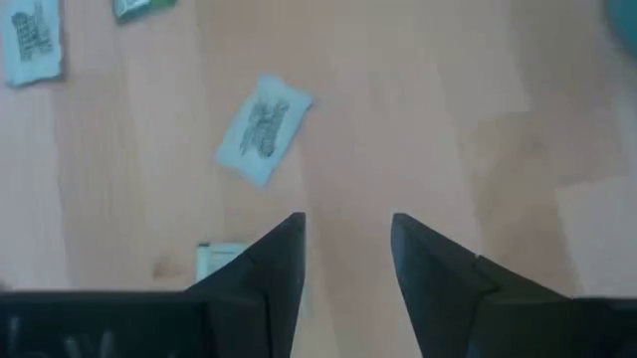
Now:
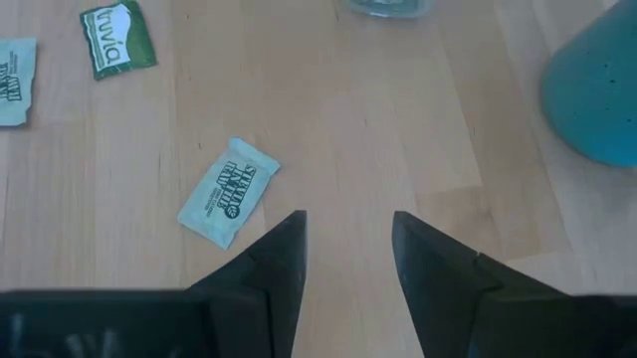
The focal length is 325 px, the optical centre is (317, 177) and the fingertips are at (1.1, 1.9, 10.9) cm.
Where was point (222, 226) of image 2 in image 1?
[258, 164]
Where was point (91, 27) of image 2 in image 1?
out of view
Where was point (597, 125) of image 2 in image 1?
out of view
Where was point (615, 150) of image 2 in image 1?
out of view
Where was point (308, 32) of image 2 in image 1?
out of view
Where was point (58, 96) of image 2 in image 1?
[86, 45]
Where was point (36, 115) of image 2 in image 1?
[70, 66]
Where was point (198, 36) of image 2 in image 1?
out of view
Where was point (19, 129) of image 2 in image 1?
[56, 80]
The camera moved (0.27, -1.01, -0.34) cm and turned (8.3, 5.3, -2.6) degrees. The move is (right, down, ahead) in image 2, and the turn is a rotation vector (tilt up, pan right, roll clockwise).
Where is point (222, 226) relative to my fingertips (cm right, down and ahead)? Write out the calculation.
In image 1: (258, 164)
Lens distortion: small
With the camera's turn undone = (258, 164) rotated by (-8.3, -5.3, 2.6) degrees = (226, 208)
Parallax in y = 208 - 226 = -18 px
Pixels from centre = 208 - 177 = 31 px
Depth = (focal length * move down - pixels from centre * move ahead) / parallax = (325 * (-1.01) - 31 * (-0.34)) / (-18) = (-328.25 - (-10.54)) / (-18) = -317.71 / (-18) = 17.7 cm
Right of the camera = (x - centre x) * depth / focal length = (222 - 317) * 17.7 / 325 = -5.2 cm
Down from the camera = (y - centre y) * depth / focal length = (226 - 177) * 17.7 / 325 = 2.7 cm
From the fingertips = (right, down, depth) - fingertips = (-5.2, 2.7, 17.7) - (1.1, 1.9, 10.9) = (-6.3, 0.8, 6.8) cm
Between the fingers? no
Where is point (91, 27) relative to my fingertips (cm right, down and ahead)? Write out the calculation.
In image 1: out of view, so can't triangulate
Depth by eye ~ 20.7 cm
Right of the camera ~ -14.6 cm
Down from the camera ~ -9.7 cm
From the fingertips = (right, down, depth) - fingertips = (-14.6, -9.7, 20.7) - (1.1, 1.9, 10.9) = (-15.7, -11.6, 9.8) cm
Between the fingers? no
